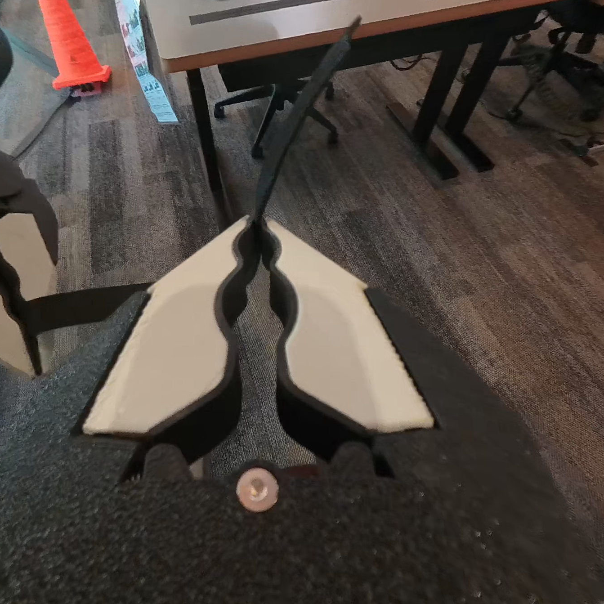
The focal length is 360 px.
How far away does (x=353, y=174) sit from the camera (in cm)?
166.1

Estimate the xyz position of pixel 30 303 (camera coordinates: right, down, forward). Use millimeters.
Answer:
(-145, -1, 177)

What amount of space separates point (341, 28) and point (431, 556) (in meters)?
1.016

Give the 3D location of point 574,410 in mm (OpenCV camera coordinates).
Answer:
(799, 301, 1248)

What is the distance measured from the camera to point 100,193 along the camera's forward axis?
152.5cm

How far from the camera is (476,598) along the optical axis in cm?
5.0

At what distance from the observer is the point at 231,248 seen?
0.362 feet

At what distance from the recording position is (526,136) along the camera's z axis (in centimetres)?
183.7

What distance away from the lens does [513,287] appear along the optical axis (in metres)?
1.437

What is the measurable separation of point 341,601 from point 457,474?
0.090 feet

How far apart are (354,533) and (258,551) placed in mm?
13

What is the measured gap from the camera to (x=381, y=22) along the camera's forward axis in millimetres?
818

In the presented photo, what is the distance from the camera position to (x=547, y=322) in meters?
1.380

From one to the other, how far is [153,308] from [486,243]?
64.63 inches

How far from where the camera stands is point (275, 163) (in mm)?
127

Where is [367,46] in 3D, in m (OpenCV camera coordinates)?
(0.166, -0.680, 0.896)
